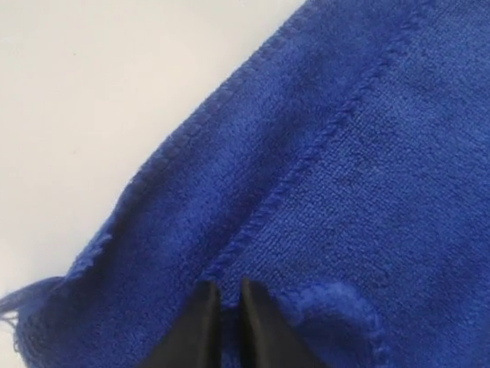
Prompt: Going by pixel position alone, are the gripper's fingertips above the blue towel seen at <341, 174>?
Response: no

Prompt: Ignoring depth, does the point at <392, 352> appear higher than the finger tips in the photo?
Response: no

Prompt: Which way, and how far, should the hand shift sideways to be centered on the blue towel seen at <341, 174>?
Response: right 3.4 centimeters

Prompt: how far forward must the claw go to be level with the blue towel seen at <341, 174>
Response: about 2.5 centimeters

